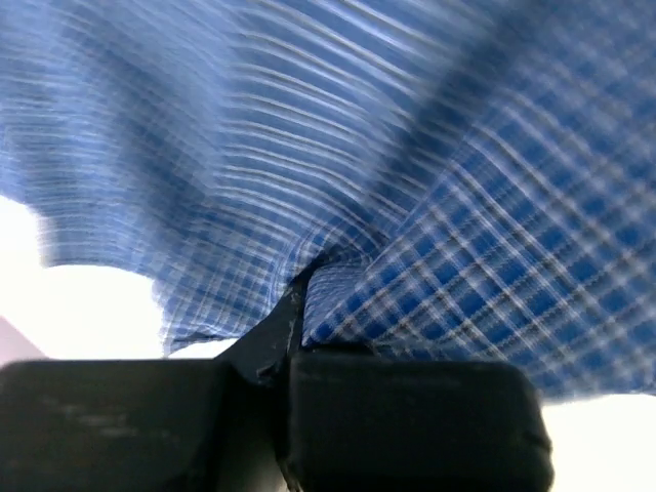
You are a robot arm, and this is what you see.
Input: Which of these is closer to the viewer: pixel <29, 38> or pixel <480, 428>?
Output: I'd say pixel <480, 428>.
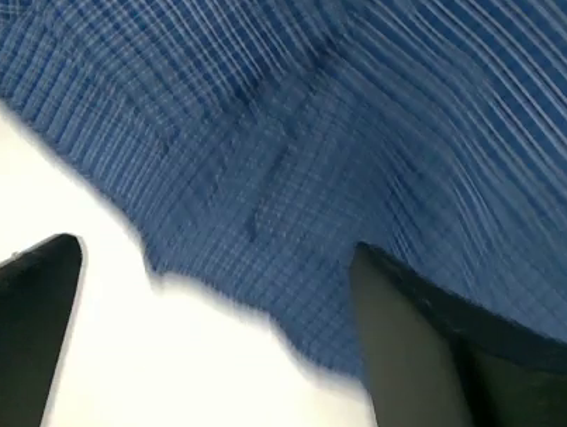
Input: Which of these is closer to the viewer: pixel <124, 100> or pixel <386, 303>?
Output: I'd say pixel <386, 303>.
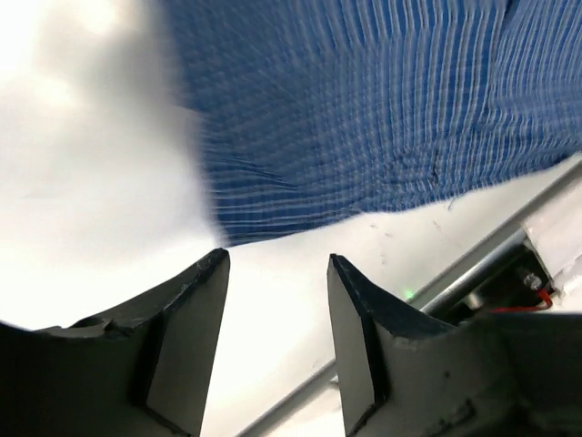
Input: Which of these is closer to the viewer: pixel <350, 306> or pixel <456, 290>?
Output: I'd say pixel <350, 306>.
